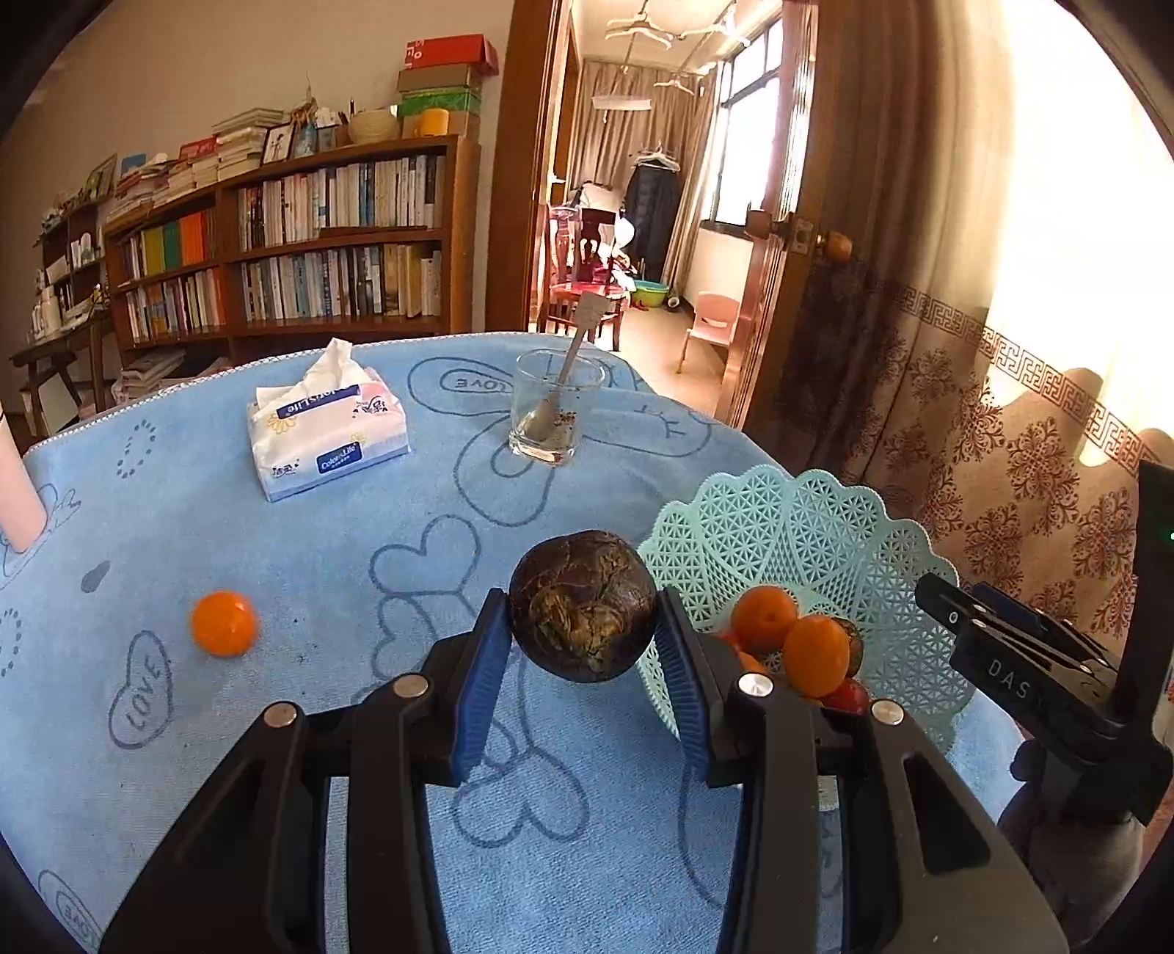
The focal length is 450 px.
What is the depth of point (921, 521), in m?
0.600
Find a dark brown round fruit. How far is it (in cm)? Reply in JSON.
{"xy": [580, 591], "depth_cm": 10.5}
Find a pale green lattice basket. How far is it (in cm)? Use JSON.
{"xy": [808, 534], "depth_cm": 28.1}
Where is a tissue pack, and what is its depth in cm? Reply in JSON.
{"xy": [312, 439], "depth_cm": 28.7}
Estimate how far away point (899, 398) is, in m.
0.697
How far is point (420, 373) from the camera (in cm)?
43.8
